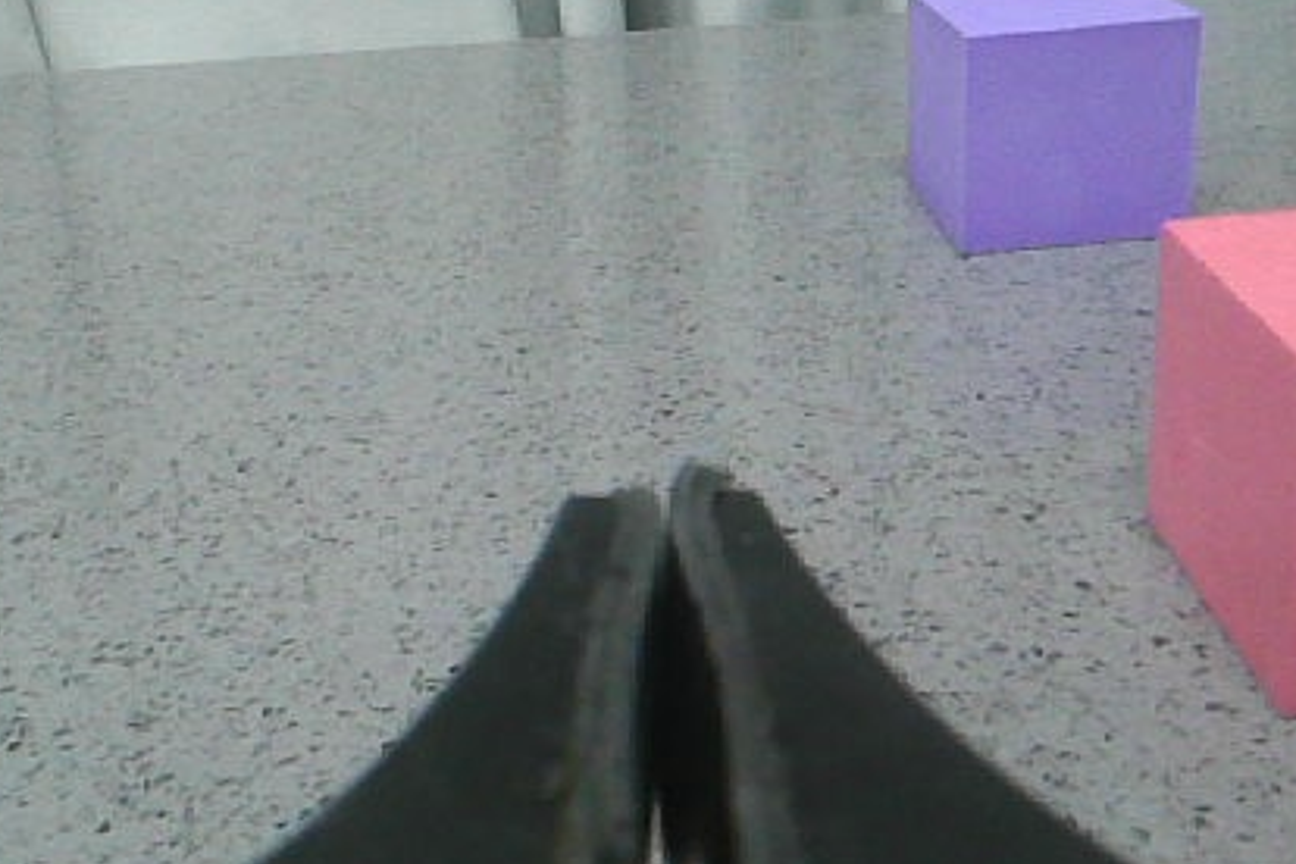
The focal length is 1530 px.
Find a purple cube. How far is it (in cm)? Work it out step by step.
Pixel: (1053, 79)
Edge pixels: (911, 113), (1192, 108)
Span in pixels = √((1192 − 911)² + (113 − 108)²) = 281 px
Actual span ≈ 7.6 cm
Depth = focal length × actual span / span in pixels = 1530 × 7.6 / 281 = 41.4 cm
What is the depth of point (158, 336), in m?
0.390
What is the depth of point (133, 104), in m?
0.591
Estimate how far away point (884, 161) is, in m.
0.479
